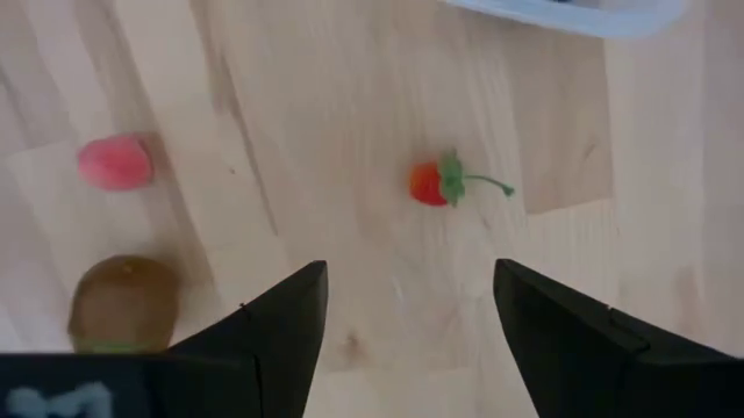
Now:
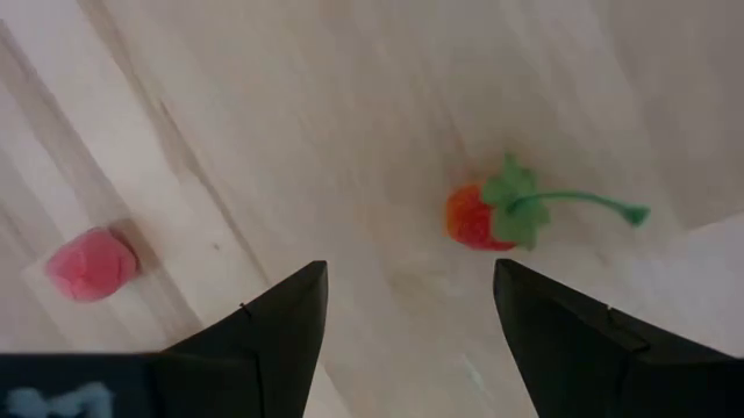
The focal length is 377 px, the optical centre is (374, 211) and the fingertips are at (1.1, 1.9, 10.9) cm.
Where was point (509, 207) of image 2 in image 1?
[448, 180]
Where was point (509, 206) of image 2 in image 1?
[448, 179]
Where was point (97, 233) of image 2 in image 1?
[127, 139]
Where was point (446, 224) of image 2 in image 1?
[409, 182]
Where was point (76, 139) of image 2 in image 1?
[128, 59]
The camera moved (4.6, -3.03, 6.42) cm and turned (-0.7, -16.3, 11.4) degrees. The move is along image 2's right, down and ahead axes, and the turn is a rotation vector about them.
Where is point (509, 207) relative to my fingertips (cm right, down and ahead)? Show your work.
Match in image 1: (448, 180)
Lens distortion: small
Corrected for the turn = (448, 180) rotated by (0.7, 16.3, -11.4) degrees = (560, 145)
Shift in y = 145 - 207 = -62 px
Pixels from centre = 145 - 211 = -66 px
Depth = (focal length * move down - pixels from centre * move ahead) / shift = (377 * (-3.03) - (-66) * 6.42) / (-62) = (-1142.31 - (-423.72)) / (-62) = -718.59 / (-62) = 11.6 cm
Right of the camera = (x - centre x) * depth / focal length = (509 - 374) * 11.6 / 377 = 4.2 cm
Down from the camera = (y - centre y) * depth / focal length = (207 - 211) * 11.6 / 377 = -0.1 cm
From the fingertips = (right, down, depth) - fingertips = (4.2, -0.1, 11.6) - (1.1, 1.9, 10.9) = (3.1, -2.0, 0.7) cm
If I closed now, would that point be between the fingertips? maybe
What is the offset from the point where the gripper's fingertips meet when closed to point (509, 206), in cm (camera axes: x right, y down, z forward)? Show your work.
Match in image 1: (448, 179)
Lens distortion: small
Corrected for the turn = (448, 179) rotated by (0.7, 16.3, -11.4) degrees = (559, 144)
Shift in y = 144 - 206 = -62 px
Pixels from centre = 144 - 211 = -67 px
Depth = (focal length * move down - pixels from centre * move ahead) / shift = (377 * (-3.03) - (-67) * 6.42) / (-62) = (-1142.31 - (-430.14)) / (-62) = -712.17 / (-62) = 11.5 cm
Right of the camera = (x - centre x) * depth / focal length = (509 - 374) * 11.5 / 377 = 4.1 cm
Down from the camera = (y - centre y) * depth / focal length = (206 - 211) * 11.5 / 377 = -0.2 cm
From the fingertips = (right, down, depth) - fingertips = (4.1, -0.2, 11.5) - (1.1, 1.9, 10.9) = (3.0, -2.1, 0.6) cm
If I closed now, would that point be between the fingertips? maybe
